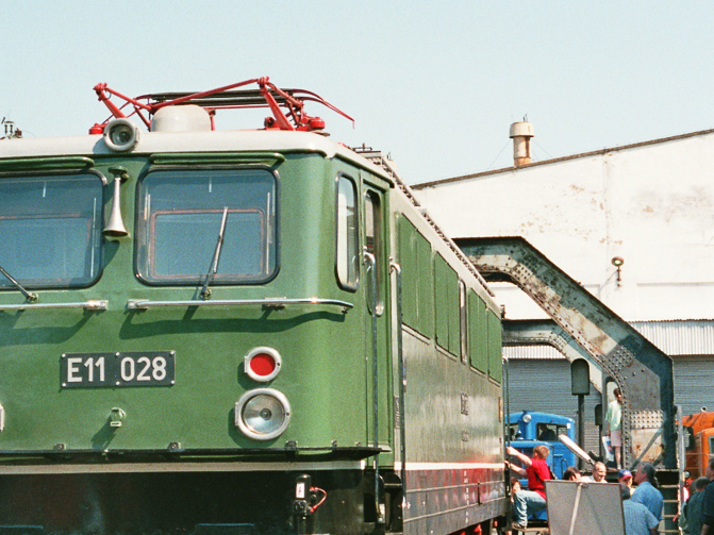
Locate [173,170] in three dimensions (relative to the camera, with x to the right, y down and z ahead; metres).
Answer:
(-1.16, -0.61, 8.71)

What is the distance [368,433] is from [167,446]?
1.35 meters

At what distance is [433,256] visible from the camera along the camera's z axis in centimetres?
1194

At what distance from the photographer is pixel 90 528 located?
850 centimetres

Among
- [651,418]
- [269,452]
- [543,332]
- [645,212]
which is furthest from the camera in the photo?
[645,212]

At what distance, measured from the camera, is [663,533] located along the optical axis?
1878cm

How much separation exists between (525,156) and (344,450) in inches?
1511

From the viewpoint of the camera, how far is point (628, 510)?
16045mm

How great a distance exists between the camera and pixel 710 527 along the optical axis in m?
13.1

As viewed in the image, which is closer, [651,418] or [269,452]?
[269,452]

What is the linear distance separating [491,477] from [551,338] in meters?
8.99

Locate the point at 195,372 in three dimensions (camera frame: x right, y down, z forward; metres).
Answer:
(-0.98, 0.64, 8.31)

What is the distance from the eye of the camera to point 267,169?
8.60m

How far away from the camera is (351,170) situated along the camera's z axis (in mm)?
8972

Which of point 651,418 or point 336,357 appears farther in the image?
point 651,418

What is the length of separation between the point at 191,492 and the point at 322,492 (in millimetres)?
927

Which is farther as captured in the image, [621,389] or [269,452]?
[621,389]

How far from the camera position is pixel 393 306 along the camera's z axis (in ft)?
31.3

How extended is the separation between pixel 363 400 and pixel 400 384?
39.4 inches

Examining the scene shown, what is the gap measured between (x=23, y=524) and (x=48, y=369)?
98 centimetres

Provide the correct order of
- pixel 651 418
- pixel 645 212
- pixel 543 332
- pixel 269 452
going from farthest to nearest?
pixel 645 212
pixel 543 332
pixel 651 418
pixel 269 452

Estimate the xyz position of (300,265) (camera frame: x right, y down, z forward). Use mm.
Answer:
(-346, -12, 8427)

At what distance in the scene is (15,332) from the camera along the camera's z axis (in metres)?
8.56
